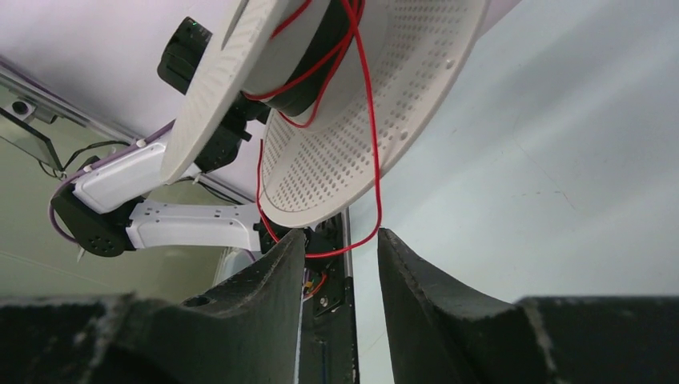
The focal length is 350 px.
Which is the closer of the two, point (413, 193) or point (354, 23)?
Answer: The closer one is point (354, 23).
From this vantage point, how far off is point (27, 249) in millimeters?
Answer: That's 1238mm.
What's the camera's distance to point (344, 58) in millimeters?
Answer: Looks like 180mm.
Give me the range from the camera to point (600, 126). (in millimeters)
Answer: 358mm.
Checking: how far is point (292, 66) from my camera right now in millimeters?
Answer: Looks like 174mm.
